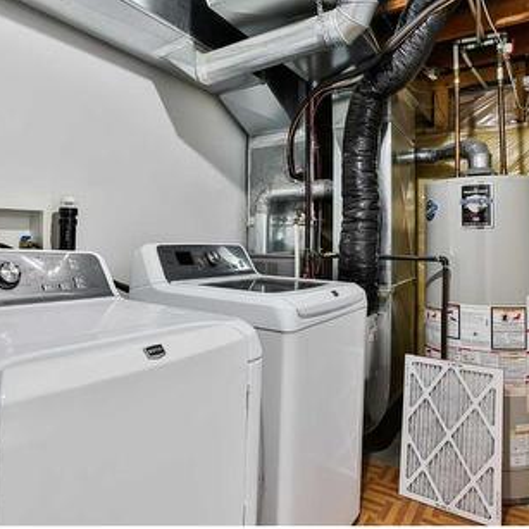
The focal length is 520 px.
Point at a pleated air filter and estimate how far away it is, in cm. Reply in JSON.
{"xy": [452, 438], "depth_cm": 216.7}
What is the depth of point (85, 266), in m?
1.698
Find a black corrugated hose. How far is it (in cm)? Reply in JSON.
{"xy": [371, 133], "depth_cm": 241.2}
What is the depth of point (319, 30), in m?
1.974
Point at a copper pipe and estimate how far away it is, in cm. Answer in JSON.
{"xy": [502, 111], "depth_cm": 259.4}
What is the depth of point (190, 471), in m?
1.202
